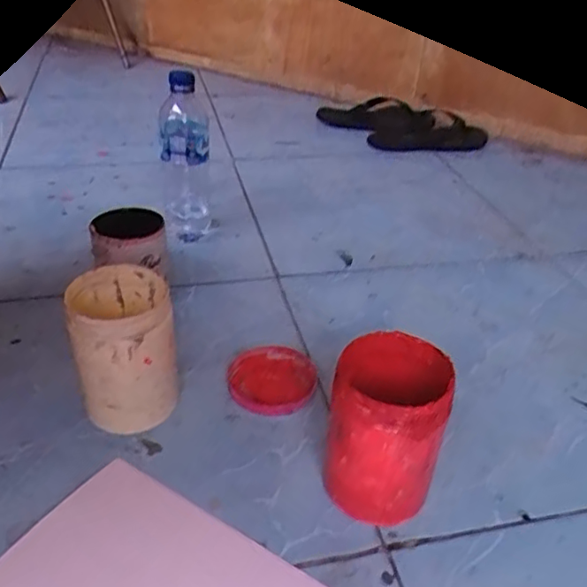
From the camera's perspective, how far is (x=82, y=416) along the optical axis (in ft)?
1.855

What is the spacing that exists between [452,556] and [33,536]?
32.6 centimetres

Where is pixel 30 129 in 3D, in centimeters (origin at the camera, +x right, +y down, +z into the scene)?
(-51.5, -32.1, 117.7)

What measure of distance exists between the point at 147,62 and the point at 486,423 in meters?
1.315

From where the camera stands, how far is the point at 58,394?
0.587 meters

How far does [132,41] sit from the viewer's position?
5.315ft

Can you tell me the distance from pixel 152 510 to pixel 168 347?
0.134 m

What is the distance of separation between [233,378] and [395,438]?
0.754 ft

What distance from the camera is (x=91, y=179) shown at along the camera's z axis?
97.9cm

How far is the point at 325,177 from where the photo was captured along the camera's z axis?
1123mm

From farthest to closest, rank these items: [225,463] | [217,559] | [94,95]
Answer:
[94,95], [225,463], [217,559]

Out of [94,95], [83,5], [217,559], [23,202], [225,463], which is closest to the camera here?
[217,559]

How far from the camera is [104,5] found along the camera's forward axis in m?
1.528

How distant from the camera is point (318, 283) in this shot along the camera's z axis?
0.760m

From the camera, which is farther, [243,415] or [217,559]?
[243,415]

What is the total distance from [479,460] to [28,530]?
0.388 metres

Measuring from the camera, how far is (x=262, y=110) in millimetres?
1294

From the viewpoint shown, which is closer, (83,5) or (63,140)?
(63,140)

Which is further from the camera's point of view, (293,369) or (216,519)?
(293,369)

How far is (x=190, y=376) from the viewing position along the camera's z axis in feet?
2.064

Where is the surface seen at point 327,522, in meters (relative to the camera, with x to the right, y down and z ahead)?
(0.027, 0.184, 0.484)

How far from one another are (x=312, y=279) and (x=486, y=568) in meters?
0.398

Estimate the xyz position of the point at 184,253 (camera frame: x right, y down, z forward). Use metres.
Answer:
(-0.151, -0.056, 0.834)
